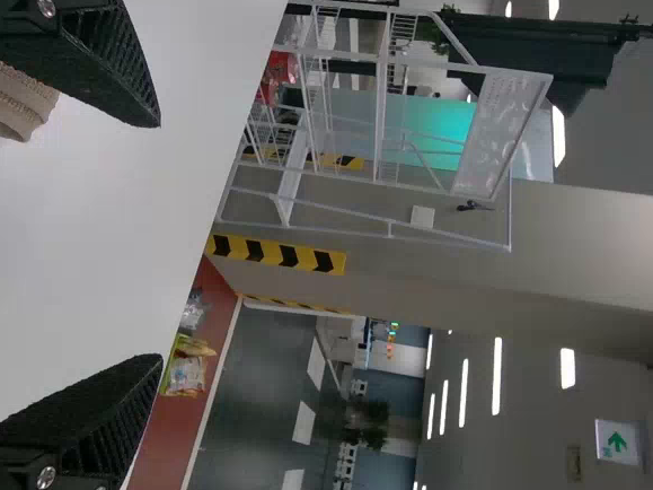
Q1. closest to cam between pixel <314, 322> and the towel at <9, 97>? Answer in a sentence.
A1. When pixel <314, 322> and the towel at <9, 97> are compared by distance to the camera, the closer is the towel at <9, 97>.

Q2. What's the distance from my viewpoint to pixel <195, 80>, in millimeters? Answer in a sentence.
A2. Along the camera's viewing axis, pixel <195, 80> is 515 mm out.

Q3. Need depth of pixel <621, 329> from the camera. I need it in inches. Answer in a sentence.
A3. The camera sees pixel <621, 329> at a depth of 91.0 in.

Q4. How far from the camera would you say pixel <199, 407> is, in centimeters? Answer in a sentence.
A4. Pixel <199, 407> lies at roughly 280.5 cm from the camera.

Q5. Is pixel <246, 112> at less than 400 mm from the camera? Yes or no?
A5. No

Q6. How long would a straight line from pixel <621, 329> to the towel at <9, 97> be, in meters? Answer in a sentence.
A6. The straight-line distance between pixel <621, 329> and the towel at <9, 97> is 2.759 m.

